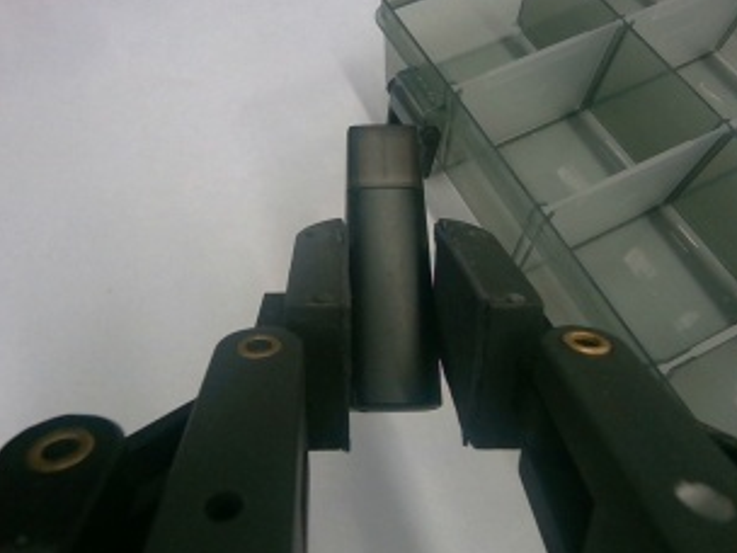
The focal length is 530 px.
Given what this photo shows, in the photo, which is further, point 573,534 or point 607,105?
point 607,105

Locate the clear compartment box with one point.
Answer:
(616, 168)

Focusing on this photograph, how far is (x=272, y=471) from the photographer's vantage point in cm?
5.3

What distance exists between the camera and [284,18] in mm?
232

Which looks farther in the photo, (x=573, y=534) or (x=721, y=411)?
(x=721, y=411)

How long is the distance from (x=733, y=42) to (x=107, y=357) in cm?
26.5

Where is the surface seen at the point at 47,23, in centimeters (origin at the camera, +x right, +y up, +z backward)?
(-14.8, 11.7, -23.6)

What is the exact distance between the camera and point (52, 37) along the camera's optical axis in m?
0.232

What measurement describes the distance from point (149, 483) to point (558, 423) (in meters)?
0.053

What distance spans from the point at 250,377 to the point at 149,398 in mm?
115

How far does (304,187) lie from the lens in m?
0.196

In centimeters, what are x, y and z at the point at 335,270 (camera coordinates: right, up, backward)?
(-0.6, 0.1, -9.0)

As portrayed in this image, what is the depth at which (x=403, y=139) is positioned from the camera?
13.2 centimetres

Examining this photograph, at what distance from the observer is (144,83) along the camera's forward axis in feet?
0.720

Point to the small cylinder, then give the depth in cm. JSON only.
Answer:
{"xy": [393, 270], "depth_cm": 10.7}

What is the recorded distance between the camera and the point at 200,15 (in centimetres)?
23.4

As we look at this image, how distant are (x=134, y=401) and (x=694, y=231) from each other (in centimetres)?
19.4

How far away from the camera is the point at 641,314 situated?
0.172 m
